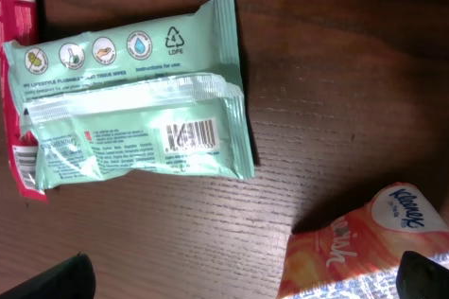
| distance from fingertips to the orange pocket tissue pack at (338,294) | 0.047 metres. |
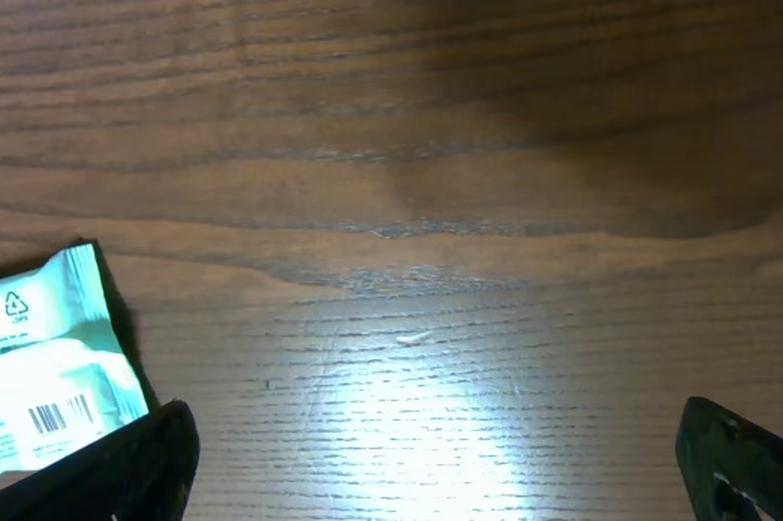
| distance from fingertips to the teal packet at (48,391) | 0.169 metres. |
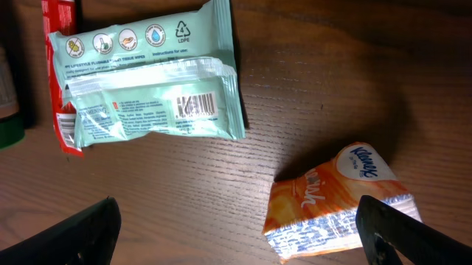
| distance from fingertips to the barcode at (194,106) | 0.081 metres. |
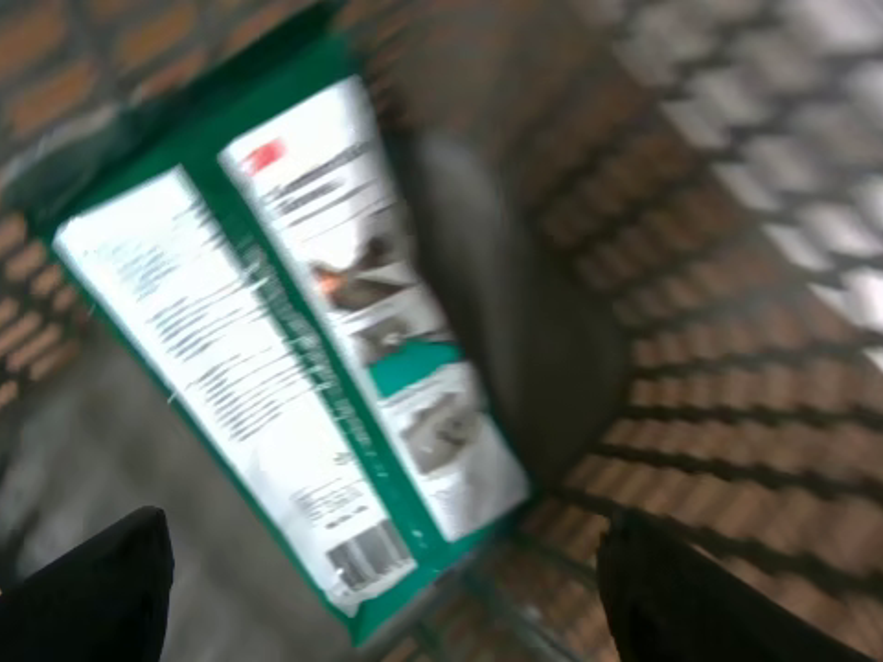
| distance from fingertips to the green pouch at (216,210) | 0.170 metres. |
